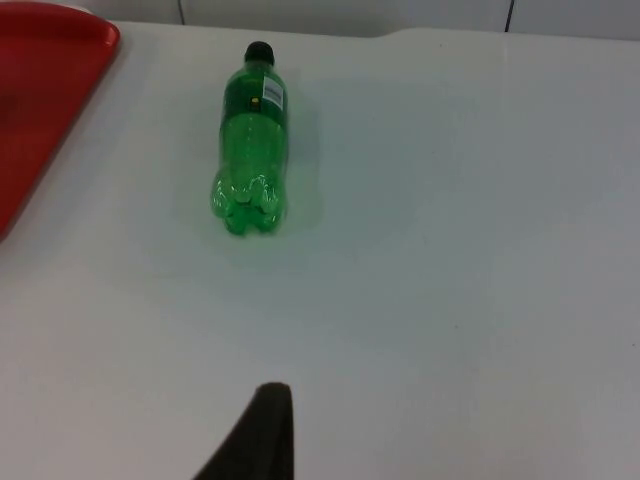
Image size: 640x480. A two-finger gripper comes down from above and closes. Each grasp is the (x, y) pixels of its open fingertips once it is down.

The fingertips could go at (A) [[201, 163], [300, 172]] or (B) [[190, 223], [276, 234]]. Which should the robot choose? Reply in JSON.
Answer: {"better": "A", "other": "slips"}

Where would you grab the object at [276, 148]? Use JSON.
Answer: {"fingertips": [[209, 145], [298, 144]]}

